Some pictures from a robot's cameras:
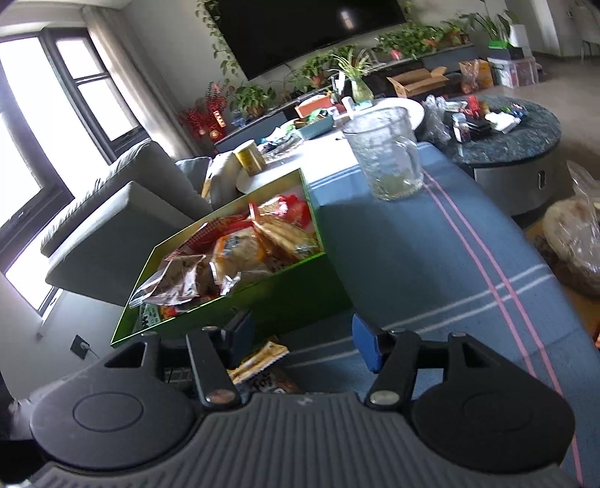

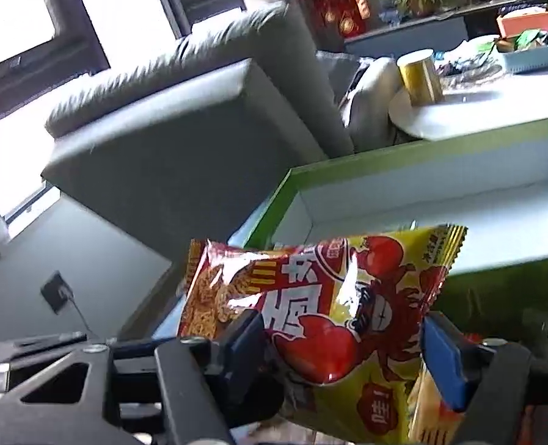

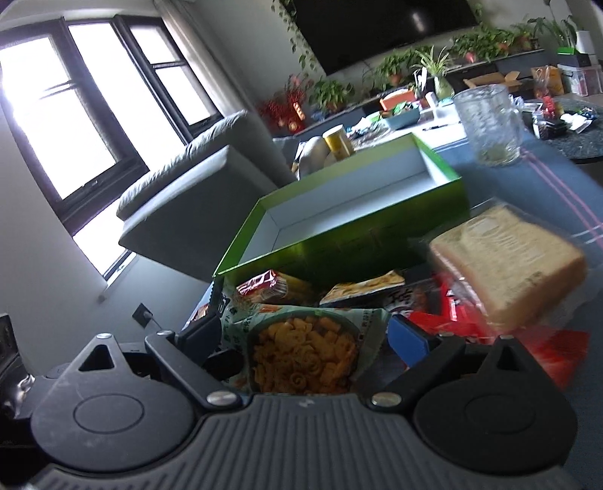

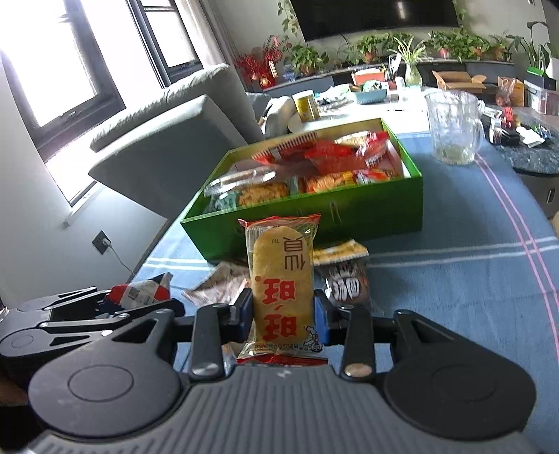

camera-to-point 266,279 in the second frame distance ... 15.3cm
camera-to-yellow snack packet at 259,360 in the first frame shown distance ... 20.1cm
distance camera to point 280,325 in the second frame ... 13.8cm
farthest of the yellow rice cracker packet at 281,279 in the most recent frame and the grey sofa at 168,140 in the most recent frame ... the grey sofa
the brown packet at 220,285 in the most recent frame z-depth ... 26.9cm
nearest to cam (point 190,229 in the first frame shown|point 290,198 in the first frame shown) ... point 290,198 in the first frame shown
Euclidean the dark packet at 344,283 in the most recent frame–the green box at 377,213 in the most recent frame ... 8.4cm
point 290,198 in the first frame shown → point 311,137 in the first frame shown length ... 81.0cm
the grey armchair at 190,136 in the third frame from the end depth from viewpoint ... 68.3cm
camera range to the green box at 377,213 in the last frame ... 24.7cm
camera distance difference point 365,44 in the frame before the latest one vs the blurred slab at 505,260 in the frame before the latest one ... 177.5cm
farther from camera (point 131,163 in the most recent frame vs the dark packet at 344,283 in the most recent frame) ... point 131,163 in the most recent frame
